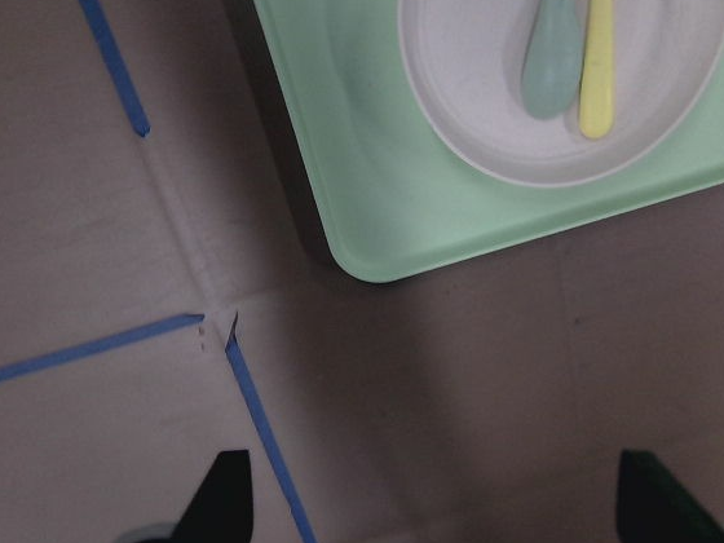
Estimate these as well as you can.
**Question:** Guess how far point [466, 58] is from the lens. Give it in cm.
**Answer:** Depth: 36.7 centimeters.

**Question:** Give the 3D distance separating point [555, 137] and point [341, 497]. Give it in cm.
**Answer:** 31.9 centimeters

**Question:** For this image, is the camera closer to point [555, 137] or not, when compared with point [694, 516]? Write 1 for yes and 0 for no.
**Answer:** 0

**Question:** Let me know the depth of point [689, 228]. Give it in cm.
**Answer:** It's about 43.6 centimeters away.

